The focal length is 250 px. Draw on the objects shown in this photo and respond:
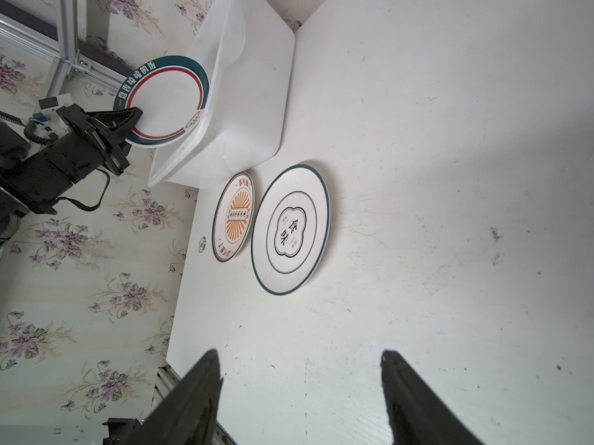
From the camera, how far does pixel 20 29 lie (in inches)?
23.17

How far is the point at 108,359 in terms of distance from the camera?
659 mm

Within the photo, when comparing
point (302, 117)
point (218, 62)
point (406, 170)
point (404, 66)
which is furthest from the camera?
point (302, 117)

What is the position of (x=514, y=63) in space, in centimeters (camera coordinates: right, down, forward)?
(17.8, -12.2, 20.2)

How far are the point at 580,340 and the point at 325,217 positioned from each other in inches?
9.11

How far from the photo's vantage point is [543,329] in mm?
158

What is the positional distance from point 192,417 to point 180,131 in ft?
1.471

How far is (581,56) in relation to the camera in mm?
172

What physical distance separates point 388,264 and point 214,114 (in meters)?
0.300

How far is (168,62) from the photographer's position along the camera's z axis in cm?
45.9

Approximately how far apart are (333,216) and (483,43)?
21.2cm

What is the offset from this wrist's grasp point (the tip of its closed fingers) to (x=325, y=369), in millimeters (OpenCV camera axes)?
(33, 102, 183)

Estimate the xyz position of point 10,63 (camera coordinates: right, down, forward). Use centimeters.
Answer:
(-68.8, -35.9, 60.0)

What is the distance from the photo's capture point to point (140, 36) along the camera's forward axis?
25.57 inches

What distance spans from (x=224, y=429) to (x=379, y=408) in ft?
1.007

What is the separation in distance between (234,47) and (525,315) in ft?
1.473

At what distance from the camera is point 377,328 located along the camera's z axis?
24.3cm

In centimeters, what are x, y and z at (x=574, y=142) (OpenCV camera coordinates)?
(18.5, -5.0, 16.5)

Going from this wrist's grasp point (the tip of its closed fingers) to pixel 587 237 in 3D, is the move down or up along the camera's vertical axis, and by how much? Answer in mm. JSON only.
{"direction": "up", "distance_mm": 41}

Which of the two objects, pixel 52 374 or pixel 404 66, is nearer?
pixel 404 66

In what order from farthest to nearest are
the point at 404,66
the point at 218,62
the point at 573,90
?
the point at 218,62
the point at 404,66
the point at 573,90

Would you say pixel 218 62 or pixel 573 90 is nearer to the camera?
pixel 573 90

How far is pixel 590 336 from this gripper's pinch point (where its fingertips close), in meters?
0.177

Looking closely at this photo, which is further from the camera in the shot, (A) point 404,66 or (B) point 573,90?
(A) point 404,66

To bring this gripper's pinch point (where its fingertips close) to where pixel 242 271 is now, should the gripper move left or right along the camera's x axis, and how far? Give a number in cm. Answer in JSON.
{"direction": "left", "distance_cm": 10.1}

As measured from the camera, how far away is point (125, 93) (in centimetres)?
45.0

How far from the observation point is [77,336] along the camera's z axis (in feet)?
2.059
